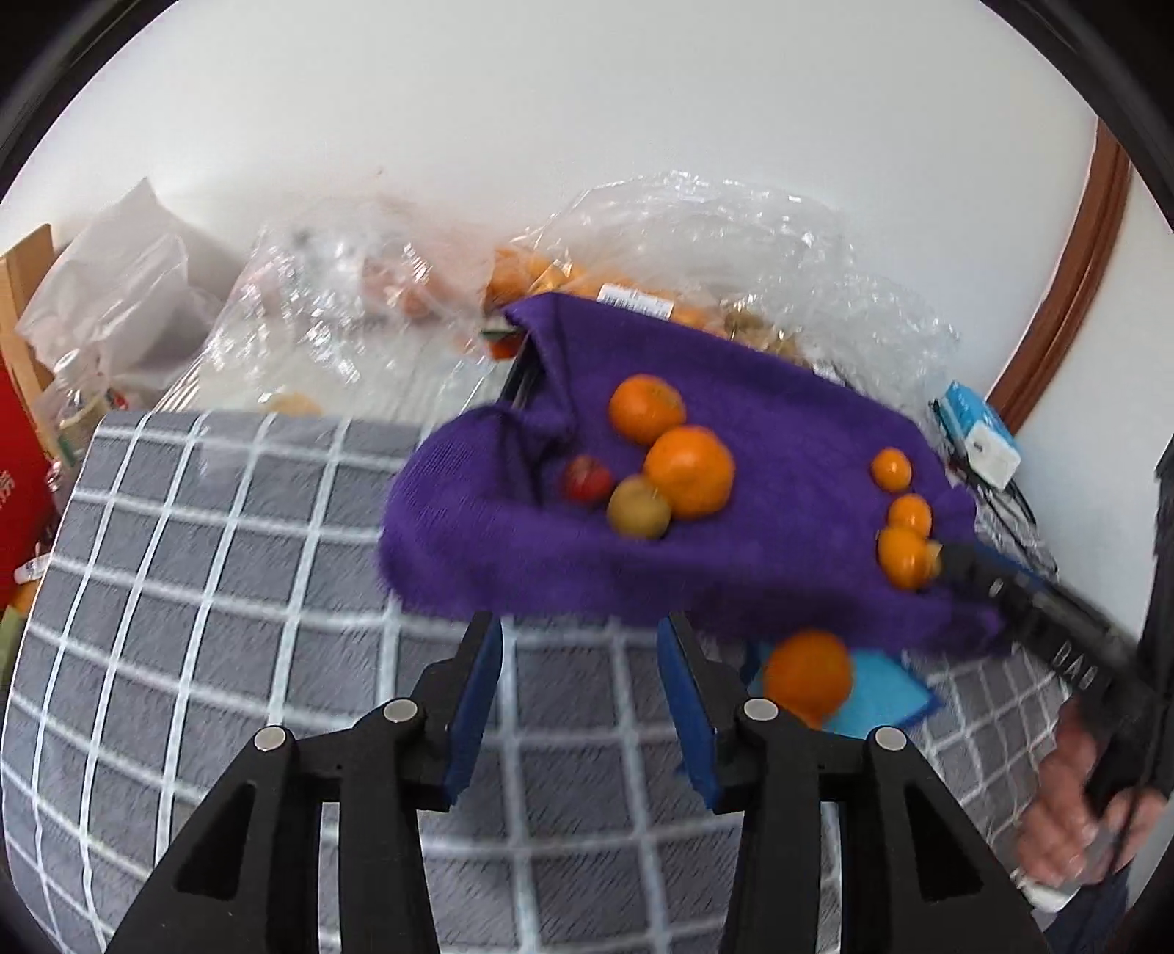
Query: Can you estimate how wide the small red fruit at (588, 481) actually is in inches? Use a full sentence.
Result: The span of the small red fruit at (588, 481) from edge to edge is 0.9 inches.
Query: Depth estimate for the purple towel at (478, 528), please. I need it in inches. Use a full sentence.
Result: In camera coordinates, the purple towel at (478, 528) has a depth of 5.8 inches.
